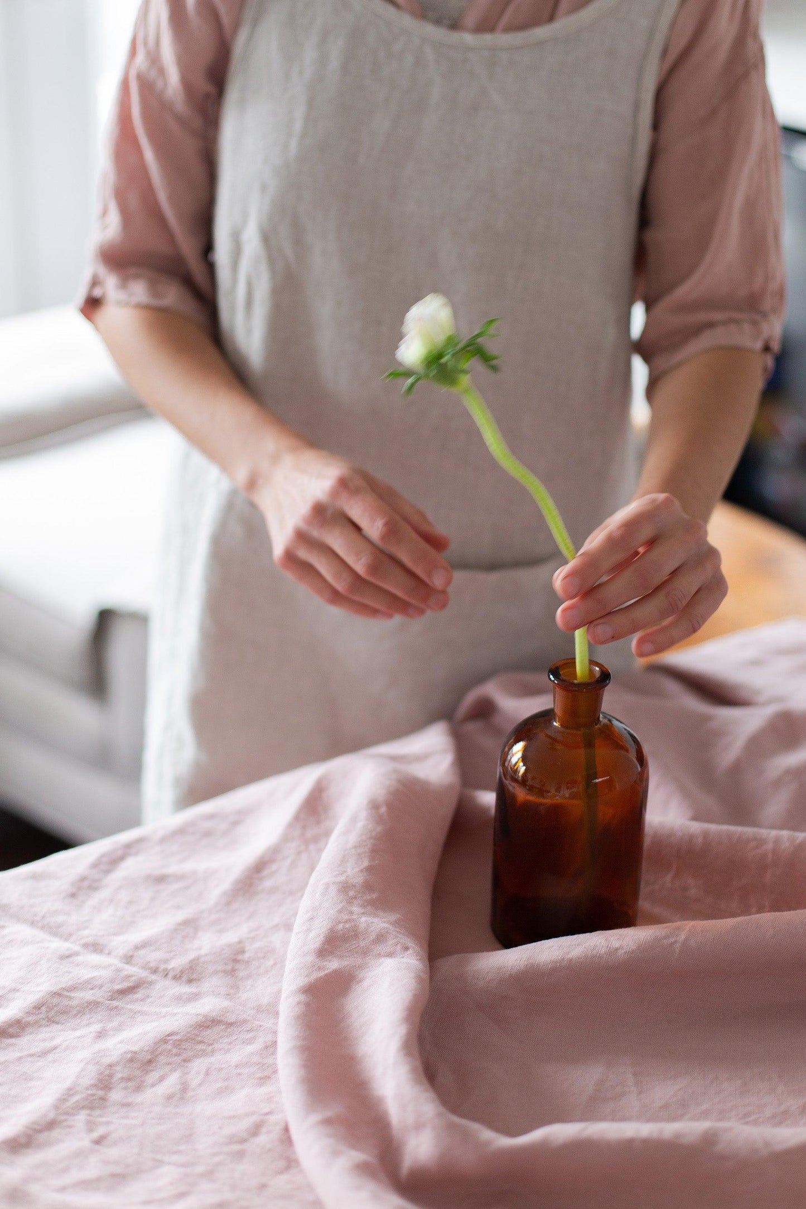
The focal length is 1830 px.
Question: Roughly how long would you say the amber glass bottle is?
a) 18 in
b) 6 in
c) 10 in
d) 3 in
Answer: b

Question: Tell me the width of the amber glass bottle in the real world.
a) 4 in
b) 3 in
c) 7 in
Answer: b

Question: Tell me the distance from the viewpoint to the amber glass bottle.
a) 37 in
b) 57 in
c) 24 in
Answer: a

